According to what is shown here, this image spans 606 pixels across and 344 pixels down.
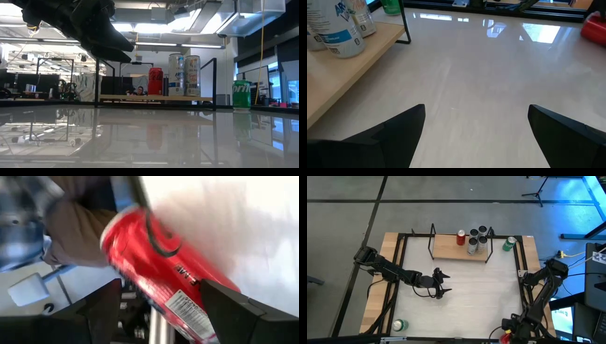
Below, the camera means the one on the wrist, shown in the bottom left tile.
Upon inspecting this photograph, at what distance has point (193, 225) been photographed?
0.157 m

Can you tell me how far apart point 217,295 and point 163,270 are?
4.0cm

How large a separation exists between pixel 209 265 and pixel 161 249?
4.0cm

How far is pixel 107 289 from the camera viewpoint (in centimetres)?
8.3

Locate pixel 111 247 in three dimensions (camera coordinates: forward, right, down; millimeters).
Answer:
(115, -29, -10)

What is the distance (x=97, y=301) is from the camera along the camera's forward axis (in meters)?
0.068

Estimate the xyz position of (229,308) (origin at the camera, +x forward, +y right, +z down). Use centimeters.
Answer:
(7.6, 4.0, 2.4)

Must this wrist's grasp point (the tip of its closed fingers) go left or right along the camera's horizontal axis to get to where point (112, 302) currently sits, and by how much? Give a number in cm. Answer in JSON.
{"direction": "left", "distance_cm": 3.0}

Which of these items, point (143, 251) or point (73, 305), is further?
point (143, 251)

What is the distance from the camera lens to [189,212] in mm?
154

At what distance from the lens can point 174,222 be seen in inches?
6.47

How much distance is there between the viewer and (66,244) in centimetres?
31.7

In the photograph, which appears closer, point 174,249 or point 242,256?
point 174,249

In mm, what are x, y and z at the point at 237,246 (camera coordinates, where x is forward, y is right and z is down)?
(148, 86, -14)

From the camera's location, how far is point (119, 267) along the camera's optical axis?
0.117 metres

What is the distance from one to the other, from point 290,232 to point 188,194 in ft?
0.302

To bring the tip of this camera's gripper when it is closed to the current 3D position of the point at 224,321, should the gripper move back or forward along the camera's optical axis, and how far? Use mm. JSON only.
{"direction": "back", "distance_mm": 29}

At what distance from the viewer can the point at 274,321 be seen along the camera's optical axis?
5.3 centimetres

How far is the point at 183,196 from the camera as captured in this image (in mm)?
150

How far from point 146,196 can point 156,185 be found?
0.051 feet

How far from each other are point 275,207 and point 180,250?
0.295 ft

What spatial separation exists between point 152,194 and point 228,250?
0.098 m

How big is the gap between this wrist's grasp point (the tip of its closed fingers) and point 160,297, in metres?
0.010

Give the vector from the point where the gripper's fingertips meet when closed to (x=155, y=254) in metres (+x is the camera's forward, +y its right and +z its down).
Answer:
(0.003, -0.006, -0.023)

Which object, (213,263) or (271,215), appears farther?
(213,263)

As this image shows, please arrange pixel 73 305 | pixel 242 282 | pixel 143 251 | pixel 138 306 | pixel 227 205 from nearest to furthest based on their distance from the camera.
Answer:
pixel 73 305, pixel 143 251, pixel 227 205, pixel 242 282, pixel 138 306

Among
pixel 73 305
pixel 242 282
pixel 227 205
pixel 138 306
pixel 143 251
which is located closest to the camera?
pixel 73 305
